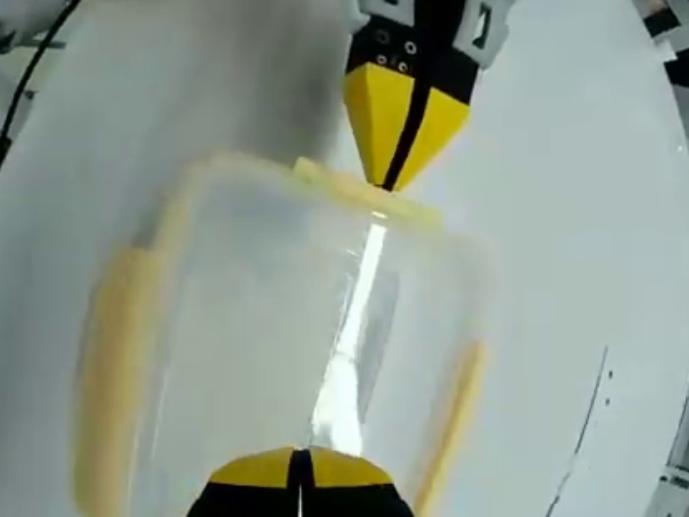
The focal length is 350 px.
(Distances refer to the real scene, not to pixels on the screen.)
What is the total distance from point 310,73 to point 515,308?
23.7 cm

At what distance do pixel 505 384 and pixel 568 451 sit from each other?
0.167m

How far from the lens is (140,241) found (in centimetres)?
17.5

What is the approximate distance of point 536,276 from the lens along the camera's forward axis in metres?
0.278

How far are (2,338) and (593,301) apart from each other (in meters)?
0.517

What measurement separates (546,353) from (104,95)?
0.405 m

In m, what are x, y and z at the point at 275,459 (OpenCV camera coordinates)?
(-0.019, 0.059, 0.089)

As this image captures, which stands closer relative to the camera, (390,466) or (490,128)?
(390,466)

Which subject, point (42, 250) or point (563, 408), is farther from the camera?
point (563, 408)

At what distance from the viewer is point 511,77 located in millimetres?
300

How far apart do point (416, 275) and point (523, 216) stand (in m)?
0.127

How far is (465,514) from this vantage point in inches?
9.35

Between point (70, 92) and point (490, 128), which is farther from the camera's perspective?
point (490, 128)

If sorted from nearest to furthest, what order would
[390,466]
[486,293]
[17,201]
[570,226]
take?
1. [17,201]
2. [390,466]
3. [486,293]
4. [570,226]

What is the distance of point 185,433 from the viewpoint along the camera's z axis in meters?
0.172

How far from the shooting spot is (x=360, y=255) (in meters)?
0.220

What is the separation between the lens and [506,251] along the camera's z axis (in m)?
0.266

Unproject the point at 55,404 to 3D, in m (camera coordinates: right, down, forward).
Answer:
(-0.172, 0.085, 0.145)

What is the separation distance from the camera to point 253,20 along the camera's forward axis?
21.2 cm

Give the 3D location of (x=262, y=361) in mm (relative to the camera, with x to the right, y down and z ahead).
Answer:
(-47, 59, 193)

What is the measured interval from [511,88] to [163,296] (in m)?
0.354

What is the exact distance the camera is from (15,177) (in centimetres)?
14.7

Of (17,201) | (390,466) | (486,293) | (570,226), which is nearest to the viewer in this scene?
(17,201)
